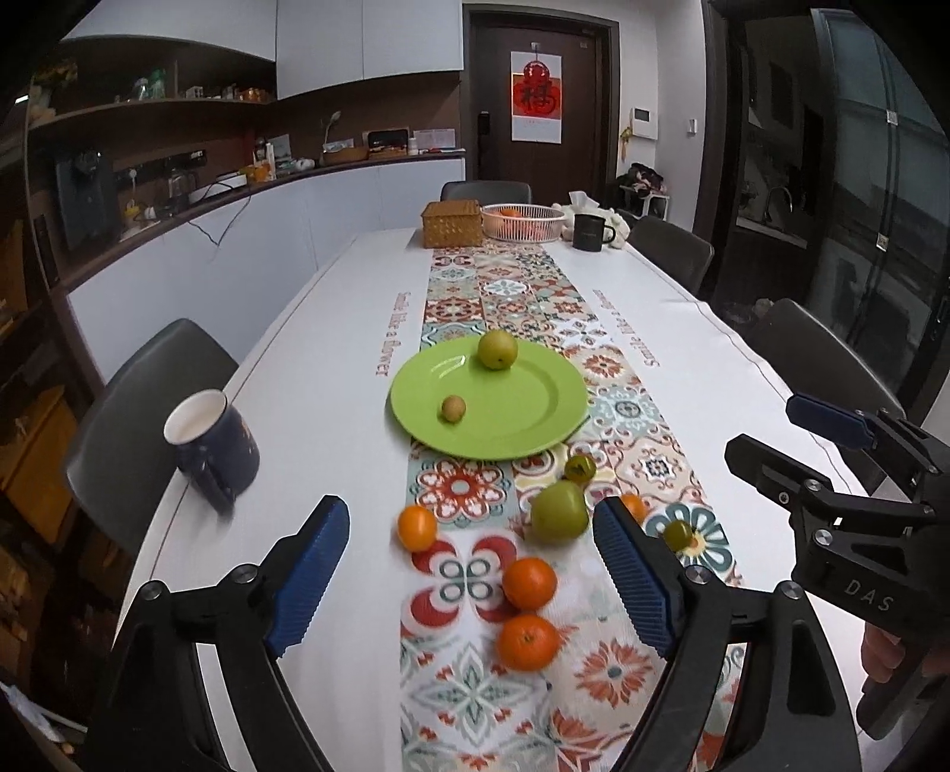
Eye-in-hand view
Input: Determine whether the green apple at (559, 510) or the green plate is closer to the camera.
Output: The green apple.
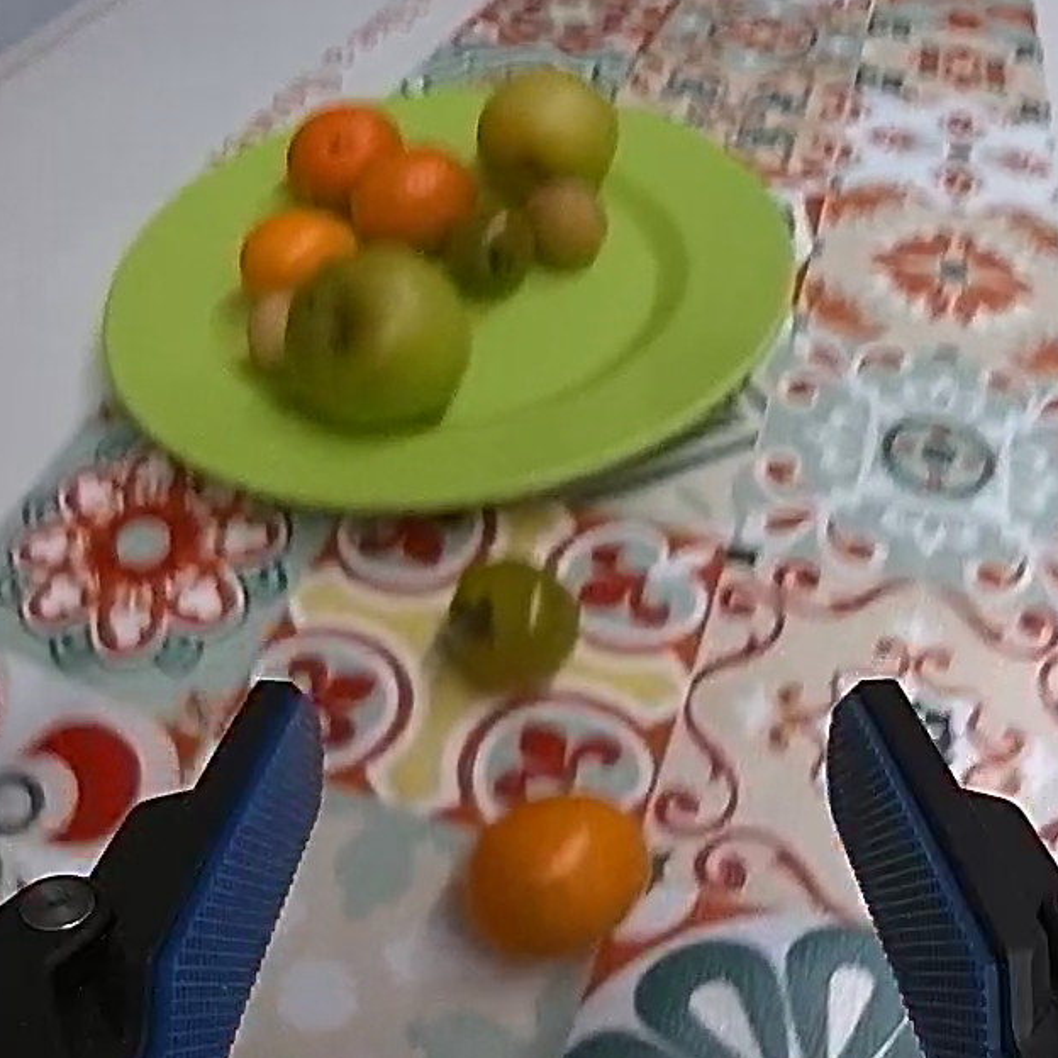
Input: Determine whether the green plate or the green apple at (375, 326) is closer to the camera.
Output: The green apple.
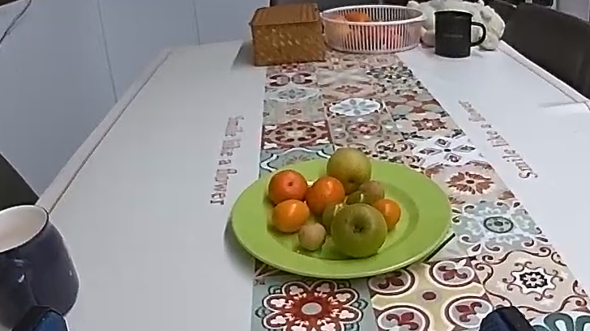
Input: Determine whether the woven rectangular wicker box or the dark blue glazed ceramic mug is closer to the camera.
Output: The dark blue glazed ceramic mug.
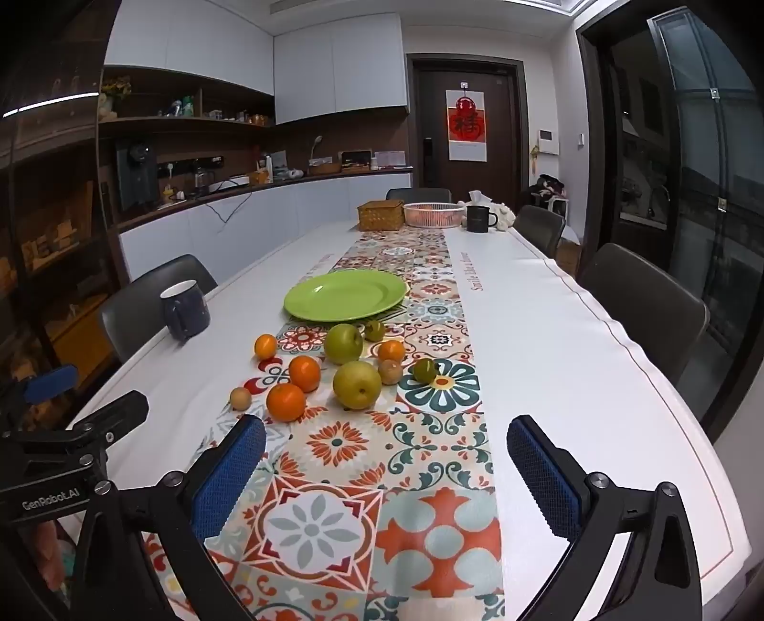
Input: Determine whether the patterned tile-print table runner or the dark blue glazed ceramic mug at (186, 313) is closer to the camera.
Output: The patterned tile-print table runner.
